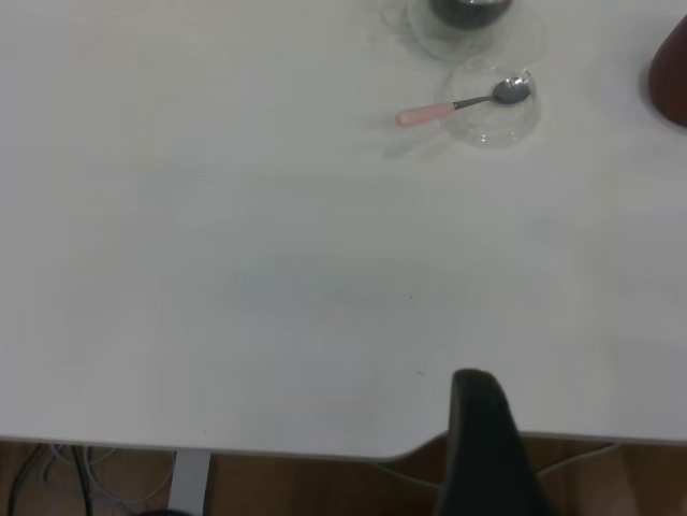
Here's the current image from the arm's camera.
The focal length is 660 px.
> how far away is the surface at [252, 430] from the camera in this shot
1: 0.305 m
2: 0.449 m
2
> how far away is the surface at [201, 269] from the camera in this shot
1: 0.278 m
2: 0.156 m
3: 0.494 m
3
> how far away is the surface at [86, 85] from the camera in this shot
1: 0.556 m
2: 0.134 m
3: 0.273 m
1
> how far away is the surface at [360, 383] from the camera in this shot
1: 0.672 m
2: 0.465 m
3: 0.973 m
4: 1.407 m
2
